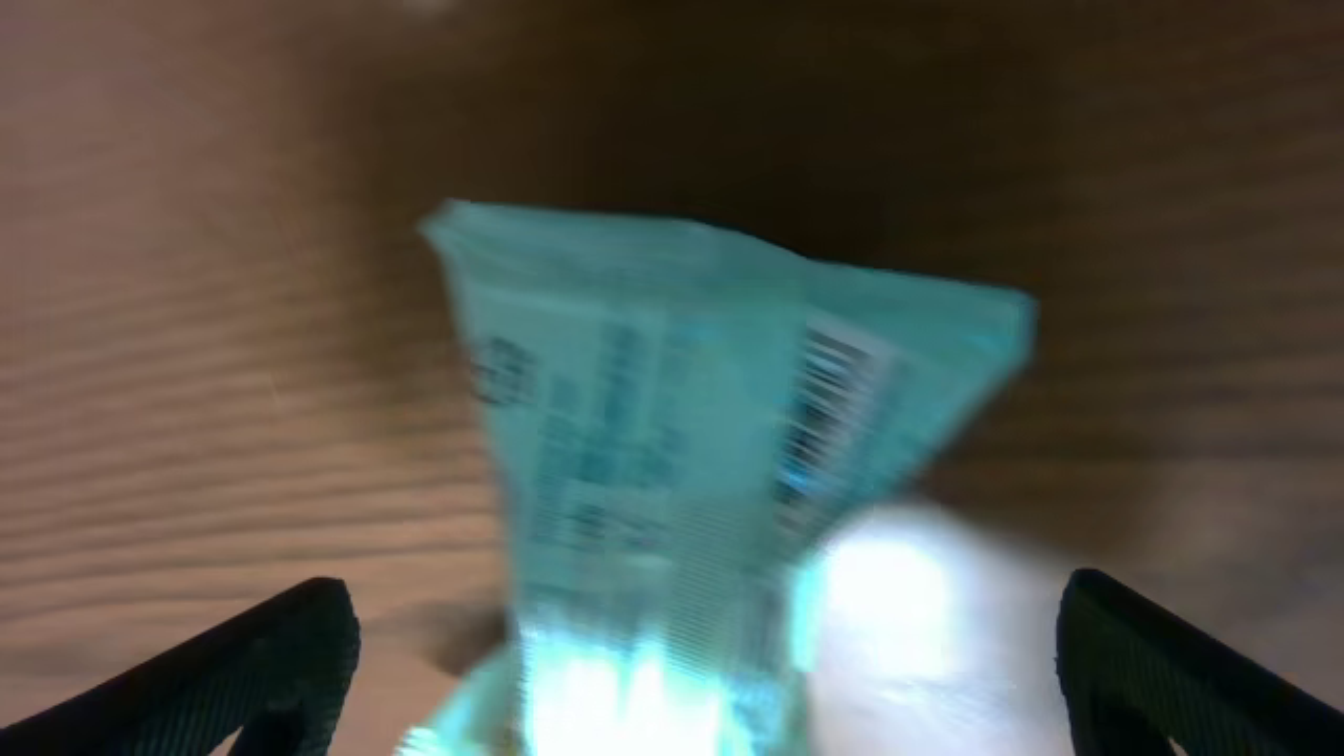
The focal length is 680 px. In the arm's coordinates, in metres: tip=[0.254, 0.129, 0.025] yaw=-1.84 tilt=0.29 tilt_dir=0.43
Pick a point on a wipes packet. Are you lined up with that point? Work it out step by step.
Wipes packet: at (725, 381)
Spot straight below the gripper: (673, 610)
Gap right in the picture ≈ 0.006 m
Gap up in the picture ≈ 0.034 m
Picture right, in the arm's axes = (cos(yaw), sin(yaw)) = (cos(-1.84), sin(-1.84)) = (-0.266, -0.964)
Picture up, in the arm's axes = (-sin(yaw), cos(yaw)) = (0.964, -0.266)
Move = gap right × picture right + gap up × picture up = 0.006 × (-0.266, -0.964) + 0.034 × (0.964, -0.266) = (0.031, -0.015) m
Target = tip + move = (0.254, 0.129) + (0.031, -0.015) = (0.285, 0.114) m
Length of the move = √(0.031² + (-0.015)²) = 0.034 m
Lined up (within 0.02 m)? 0.034 ≥ 0.02, so no
